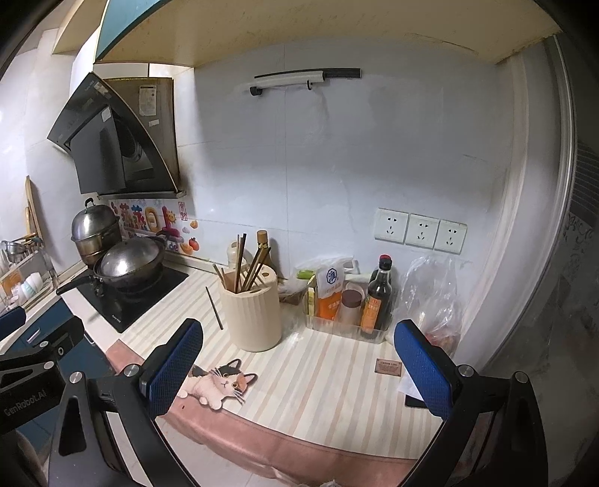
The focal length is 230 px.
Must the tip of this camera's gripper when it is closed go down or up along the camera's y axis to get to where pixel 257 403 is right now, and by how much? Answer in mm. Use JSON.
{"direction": "down", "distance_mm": 304}

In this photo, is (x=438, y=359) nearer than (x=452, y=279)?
Yes

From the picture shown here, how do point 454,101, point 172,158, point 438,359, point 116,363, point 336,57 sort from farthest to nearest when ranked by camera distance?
point 172,158 → point 116,363 → point 336,57 → point 454,101 → point 438,359

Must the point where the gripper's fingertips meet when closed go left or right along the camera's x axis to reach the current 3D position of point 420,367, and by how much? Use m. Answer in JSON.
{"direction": "right", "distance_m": 0.052}

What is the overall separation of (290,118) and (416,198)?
15.38 inches

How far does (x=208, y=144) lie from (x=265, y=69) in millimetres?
307

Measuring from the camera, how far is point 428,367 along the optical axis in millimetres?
78

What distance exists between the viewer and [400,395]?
1.468 ft

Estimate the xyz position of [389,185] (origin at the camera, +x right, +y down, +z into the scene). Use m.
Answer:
(0.228, -0.176, 0.544)

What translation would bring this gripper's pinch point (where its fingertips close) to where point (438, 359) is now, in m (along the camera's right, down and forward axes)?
(0.056, 0.007, -0.053)

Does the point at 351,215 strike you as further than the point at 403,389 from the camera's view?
Yes

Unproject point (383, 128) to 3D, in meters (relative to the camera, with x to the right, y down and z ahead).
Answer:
(0.203, -0.307, 0.480)

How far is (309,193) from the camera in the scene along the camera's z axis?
63.4 centimetres

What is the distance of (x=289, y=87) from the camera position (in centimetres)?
49.8

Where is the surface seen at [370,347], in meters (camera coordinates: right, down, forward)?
(0.196, 0.258, 0.590)

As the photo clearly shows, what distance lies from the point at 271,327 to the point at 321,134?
0.51 meters

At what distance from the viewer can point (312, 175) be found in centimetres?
60.6

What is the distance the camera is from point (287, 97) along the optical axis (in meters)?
0.52

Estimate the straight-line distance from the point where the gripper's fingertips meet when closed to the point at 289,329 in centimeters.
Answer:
56.3

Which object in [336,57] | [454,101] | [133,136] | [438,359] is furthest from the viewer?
[133,136]

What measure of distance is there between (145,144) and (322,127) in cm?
55.2

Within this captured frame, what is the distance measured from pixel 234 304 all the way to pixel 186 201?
1.732ft

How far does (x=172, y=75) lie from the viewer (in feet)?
1.83

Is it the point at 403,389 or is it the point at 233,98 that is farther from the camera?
the point at 233,98

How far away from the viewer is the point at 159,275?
0.78m

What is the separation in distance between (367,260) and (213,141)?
612 mm

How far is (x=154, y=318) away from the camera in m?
0.66
